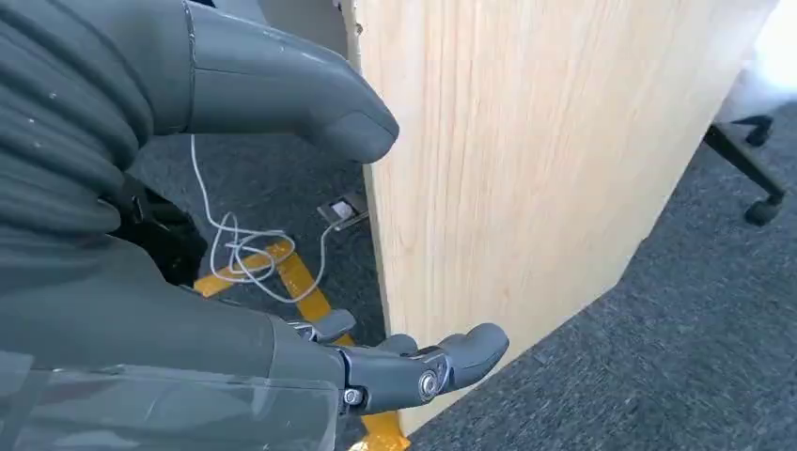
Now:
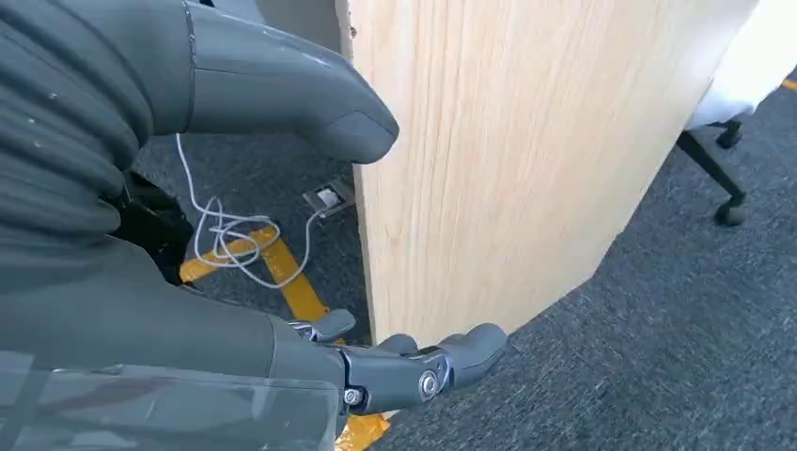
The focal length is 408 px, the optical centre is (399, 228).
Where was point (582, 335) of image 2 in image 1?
[609, 346]
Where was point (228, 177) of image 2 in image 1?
[243, 192]
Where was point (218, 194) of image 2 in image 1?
[233, 210]
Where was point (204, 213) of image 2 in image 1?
[219, 229]
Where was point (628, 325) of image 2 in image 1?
[657, 335]
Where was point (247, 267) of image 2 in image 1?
[262, 282]
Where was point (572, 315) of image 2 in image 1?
[598, 325]
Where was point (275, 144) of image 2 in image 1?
[289, 158]
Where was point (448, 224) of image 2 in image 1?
[465, 231]
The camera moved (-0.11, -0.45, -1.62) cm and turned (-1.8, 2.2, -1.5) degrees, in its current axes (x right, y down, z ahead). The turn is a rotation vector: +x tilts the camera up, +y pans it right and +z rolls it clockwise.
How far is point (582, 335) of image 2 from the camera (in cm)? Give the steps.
Same point in image 1: (609, 346)
Lens distortion: small
Corrected for the turn = (609, 346) rotated by (1.8, -2.2, 1.5) degrees = (585, 335)
Parallax in x = 585 - 582 = 3 px, too small to triangulate
Depth ≈ 85.2 cm
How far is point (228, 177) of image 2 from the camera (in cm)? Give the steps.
Same point in image 1: (243, 192)
Lens distortion: small
Corrected for the turn = (243, 192) rotated by (1.8, -2.2, 1.5) degrees = (225, 174)
Parallax in x = 225 - 228 = -3 px, too small to triangulate
Depth ≈ 118.4 cm
